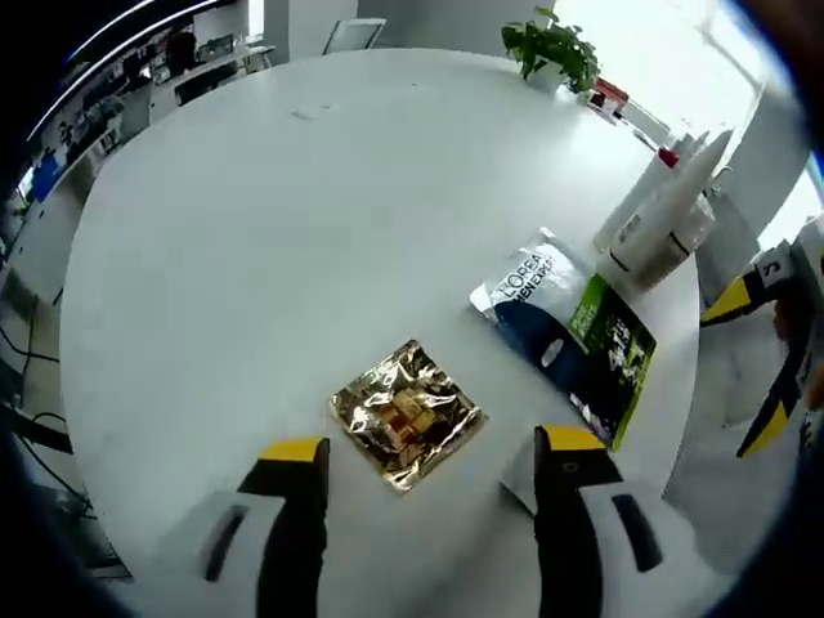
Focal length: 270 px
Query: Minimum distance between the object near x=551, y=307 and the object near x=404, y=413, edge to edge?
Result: About 0.045 m.
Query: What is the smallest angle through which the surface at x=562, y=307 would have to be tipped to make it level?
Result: About 1 degree.
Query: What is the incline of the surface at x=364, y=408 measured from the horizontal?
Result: About 0 degrees.
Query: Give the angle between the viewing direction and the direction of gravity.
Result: About 28 degrees.
